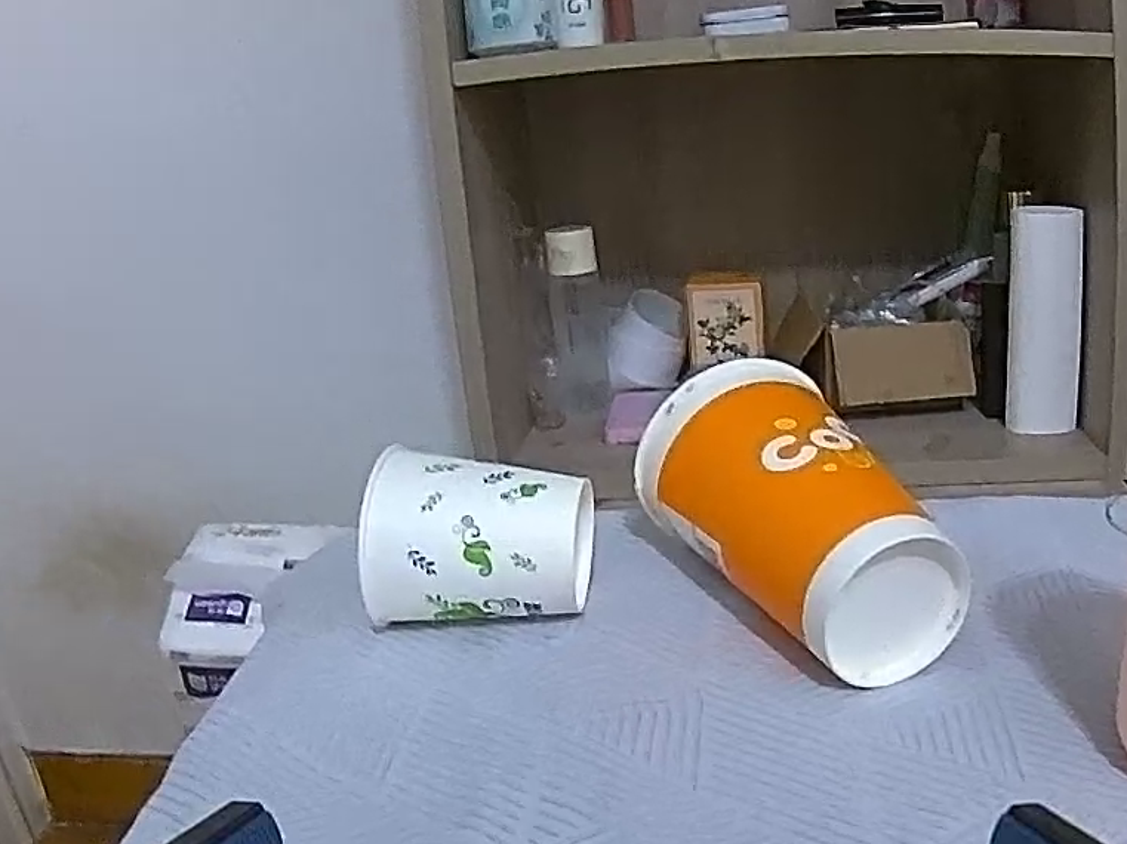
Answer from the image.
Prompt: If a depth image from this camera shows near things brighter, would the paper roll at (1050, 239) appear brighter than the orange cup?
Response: no

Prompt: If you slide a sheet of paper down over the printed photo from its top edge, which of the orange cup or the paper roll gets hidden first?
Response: the paper roll

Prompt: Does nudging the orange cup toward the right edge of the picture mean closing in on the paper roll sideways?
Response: yes

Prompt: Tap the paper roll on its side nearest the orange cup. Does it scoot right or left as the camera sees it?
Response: right

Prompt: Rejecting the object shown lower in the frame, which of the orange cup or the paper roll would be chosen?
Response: the paper roll

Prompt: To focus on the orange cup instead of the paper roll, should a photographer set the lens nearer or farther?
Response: nearer

